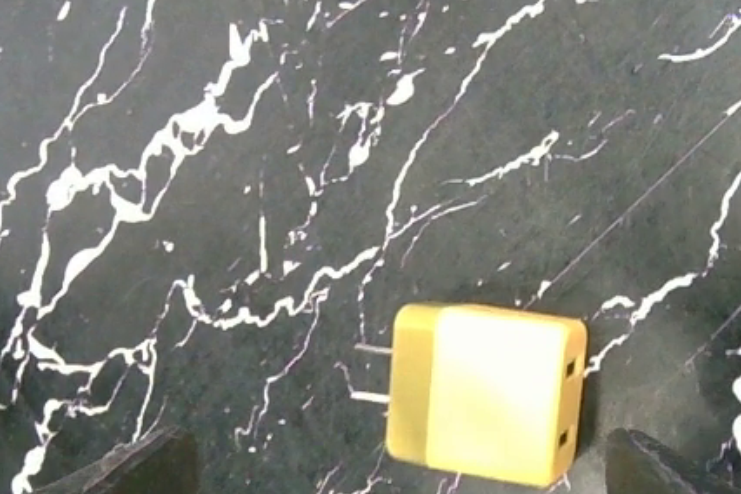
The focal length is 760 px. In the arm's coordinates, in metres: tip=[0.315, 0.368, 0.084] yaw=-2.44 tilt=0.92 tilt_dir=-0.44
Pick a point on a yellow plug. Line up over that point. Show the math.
Yellow plug: at (487, 360)
Where the gripper would land: (477, 418)
Error right in the image ≈ 0.002 m
Error up in the image ≈ 0.014 m
Image right, in the arm's axes = (cos(yaw), sin(yaw)) = (cos(-2.44), sin(-2.44)) = (-0.764, -0.645)
Image up, in the arm's axes = (-sin(yaw), cos(yaw)) = (0.645, -0.764)
Move = error right × image right + error up × image up = 0.002 × (-0.764, -0.645) + 0.014 × (0.645, -0.764) = (0.008, -0.012) m
Target = tip + move = (0.315, 0.368) + (0.008, -0.012) = (0.323, 0.356) m
Length of the move = √(0.008² + (-0.012)²) = 0.014 m
Lined up already (within 0.02 m)? 0.014 < 0.02, so yes
